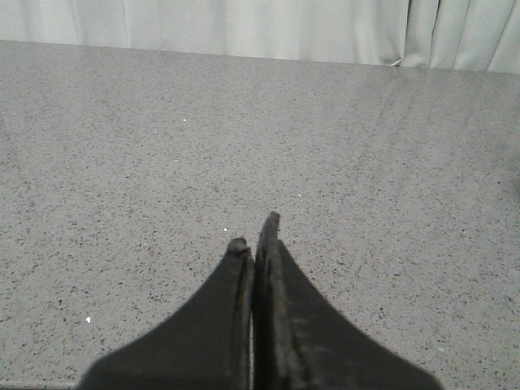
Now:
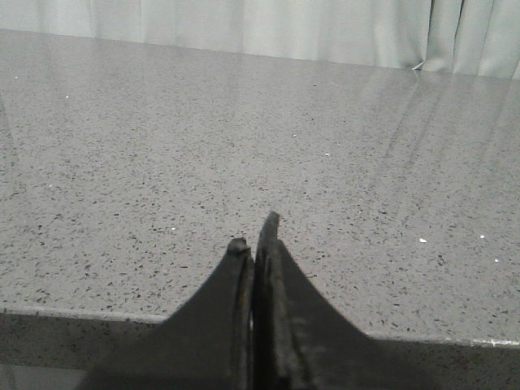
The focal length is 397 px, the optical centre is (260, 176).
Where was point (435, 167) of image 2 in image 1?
[394, 202]
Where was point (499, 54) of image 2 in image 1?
[474, 48]
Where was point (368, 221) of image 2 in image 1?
[329, 272]
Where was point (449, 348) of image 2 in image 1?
out of view
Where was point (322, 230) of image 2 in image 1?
hidden
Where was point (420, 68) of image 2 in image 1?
[399, 64]
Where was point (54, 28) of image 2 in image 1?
[41, 37]
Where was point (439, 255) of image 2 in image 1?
[383, 306]
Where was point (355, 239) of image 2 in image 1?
hidden
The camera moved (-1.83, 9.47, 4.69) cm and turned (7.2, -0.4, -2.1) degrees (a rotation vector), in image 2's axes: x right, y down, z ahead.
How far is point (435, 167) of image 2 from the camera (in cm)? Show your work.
Same point in image 1: (394, 202)
Lens distortion: small
Without the rotation = (394, 202) rotated by (-7.2, 0.4, 2.1) degrees = (397, 258)
Shift in y = 258 − 167 = 91 px
Pixels from centre = 258 − 176 = 82 px
Depth = (focal length × move down − pixels from centre × move ahead) / shift = (397 × 9.47 − 82 × 4.69) / 91 = (3759.59 − 384.58) / 91 = 3375.01 / 91 = 37.1 cm
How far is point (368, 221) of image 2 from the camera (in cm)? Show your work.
Same point in image 1: (329, 272)
Lens distortion: small
Without the rotation = (329, 272) rotated by (-7.2, 0.4, 2.1) degrees = (330, 330)
Shift in y = 330 − 221 = 109 px
Pixels from centre = 330 − 176 = 154 px
Depth = (focal length × move down − pixels from centre × move ahead) / shift = (397 × 9.47 − 154 × 4.69) / 109 = (3759.59 − 722.26) / 109 = 3037.33 / 109 = 27.9 cm
